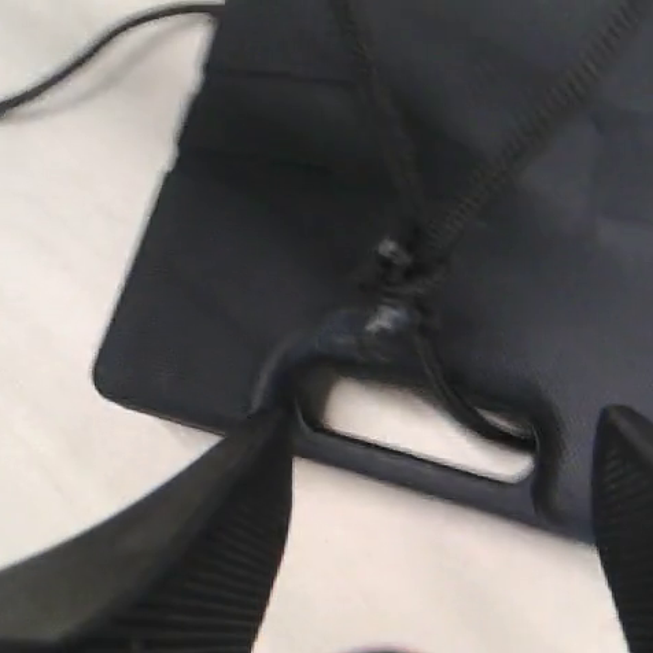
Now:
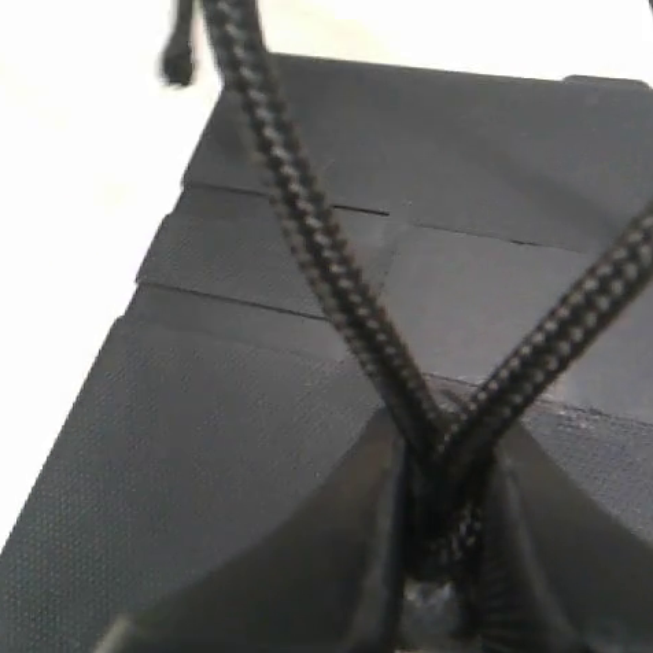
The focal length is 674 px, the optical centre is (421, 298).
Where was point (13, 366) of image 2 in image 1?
[83, 221]
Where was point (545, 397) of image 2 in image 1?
[461, 212]
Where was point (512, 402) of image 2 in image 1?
moved
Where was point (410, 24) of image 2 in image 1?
out of view
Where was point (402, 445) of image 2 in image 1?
on the gripper
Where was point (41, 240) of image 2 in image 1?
[92, 124]
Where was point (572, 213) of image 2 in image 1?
[486, 85]
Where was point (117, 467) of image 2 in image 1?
[178, 268]
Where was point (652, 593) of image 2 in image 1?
on the gripper
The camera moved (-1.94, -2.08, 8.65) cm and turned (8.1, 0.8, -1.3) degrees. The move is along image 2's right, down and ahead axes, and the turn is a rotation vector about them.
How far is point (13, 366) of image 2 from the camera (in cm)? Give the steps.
Match in image 1: (83, 221)
Lens distortion: small
Without the rotation = (83, 221) rotated by (-8.1, -0.8, 1.3) degrees = (74, 309)
Disparity in x = 74 − 13 = 61 px
Pixels from centre = 74 − 421 = -347 px
Depth = (focal length × move right − pixels from centre × move ahead) ÷ disparity = (674 × (-1.94) − (-347) × 8.65) ÷ 61 = (-1307.56 − (-3001.55)) ÷ 61 = 1693.99 ÷ 61 = 27.8 cm
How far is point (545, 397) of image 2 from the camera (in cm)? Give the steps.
Match in image 1: (461, 212)
Lens distortion: small
Without the rotation = (461, 212) rotated by (-8.1, -0.8, 1.3) degrees = (452, 309)
Disparity in x = 452 − 545 = -93 px
Pixels from centre = 452 − 421 = 31 px
Depth = (focal length × move right − pixels from centre × move ahead) ÷ disparity = (674 × (-1.94) − 31 × 8.65) ÷ (-93) = (-1307.56 − 268.15) ÷ (-93) = -1575.71 ÷ (-93) = 16.9 cm
